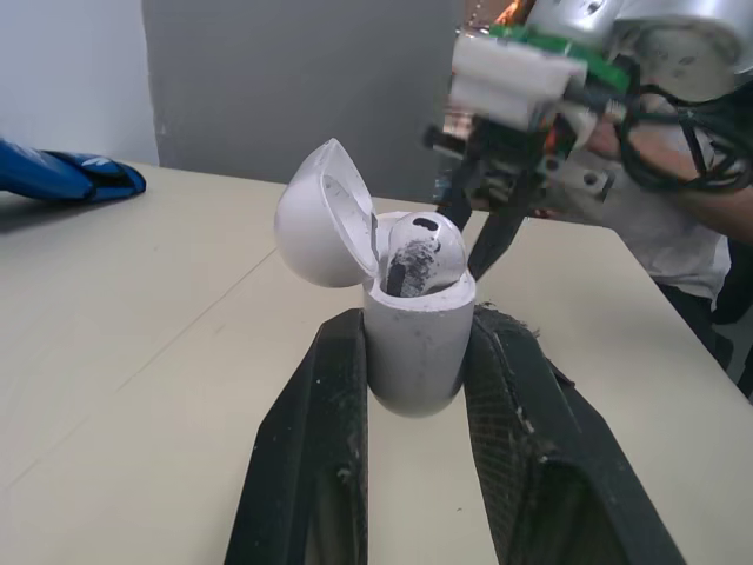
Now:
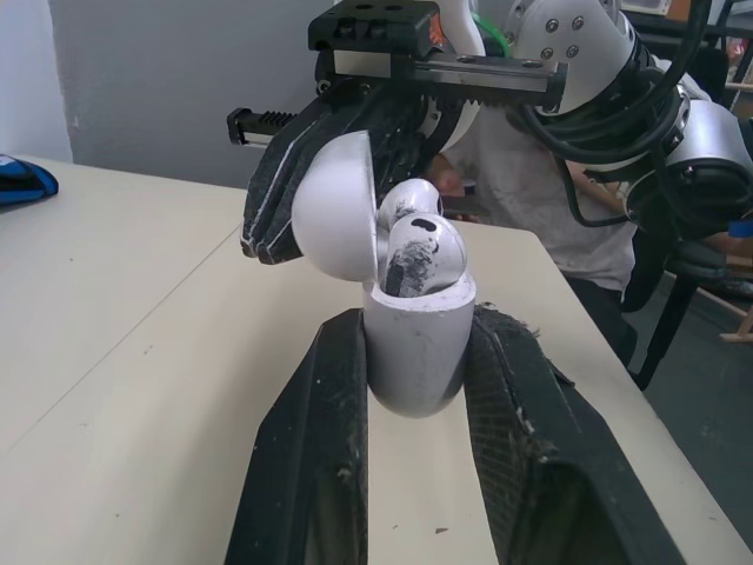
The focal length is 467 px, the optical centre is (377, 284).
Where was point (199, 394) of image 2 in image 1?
[267, 373]
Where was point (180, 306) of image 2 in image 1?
[252, 292]
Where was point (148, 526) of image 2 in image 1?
[217, 491]
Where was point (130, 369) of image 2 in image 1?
[203, 346]
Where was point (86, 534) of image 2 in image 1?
[160, 493]
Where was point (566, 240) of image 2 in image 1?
[648, 243]
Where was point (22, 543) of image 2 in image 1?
[105, 494]
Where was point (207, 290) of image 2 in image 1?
[278, 278]
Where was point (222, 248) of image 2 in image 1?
hidden
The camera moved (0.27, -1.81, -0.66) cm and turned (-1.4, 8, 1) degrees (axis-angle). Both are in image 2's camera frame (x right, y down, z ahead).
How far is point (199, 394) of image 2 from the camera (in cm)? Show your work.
Same point in image 1: (267, 373)
Lens distortion: small
Corrected for the turn = (267, 373) rotated by (1.4, -8, -1) degrees = (198, 367)
Parallax in y = 367 - 394 = -27 px
Pixels from centre = 367 - 284 = 83 px
Depth = (focal length · move down - pixels from centre · move ahead) / parallax = (467 · (-1.81) - 83 · (-0.66)) / (-27) = (-845.27 - (-54.78)) / (-27) = -790.49 / (-27) = 29.3 cm
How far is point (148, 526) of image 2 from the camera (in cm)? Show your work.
Same point in image 1: (217, 491)
Lens distortion: small
Corrected for the turn = (217, 491) rotated by (1.4, -8, -1) degrees = (146, 493)
Parallax in y = 493 - 526 = -33 px
Pixels from centre = 493 - 284 = 209 px
Depth = (focal length · move down - pixels from centre · move ahead) / parallax = (467 · (-1.81) - 209 · (-0.66)) / (-33) = (-845.27 - (-137.94)) / (-33) = -707.33 / (-33) = 21.4 cm
